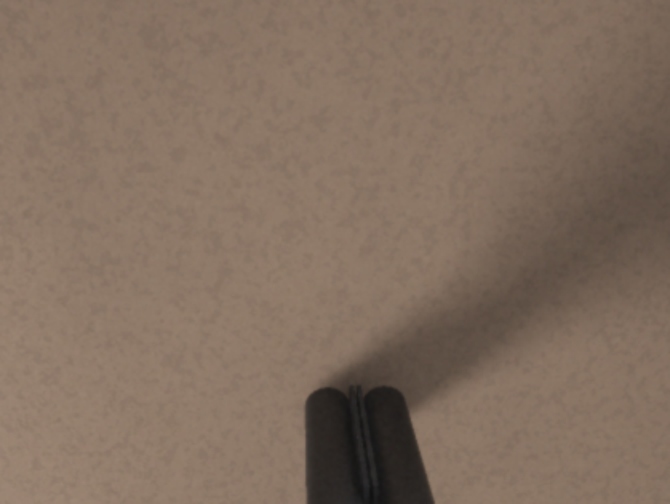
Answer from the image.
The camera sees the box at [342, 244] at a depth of 12.6 centimeters.
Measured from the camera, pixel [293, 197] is 12.3 centimeters away.
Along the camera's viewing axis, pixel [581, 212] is 12.7 centimeters out.
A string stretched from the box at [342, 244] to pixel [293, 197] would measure 1.3 centimeters.
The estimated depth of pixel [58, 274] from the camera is 12.5 centimeters.
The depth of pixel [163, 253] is 12.5 centimeters.
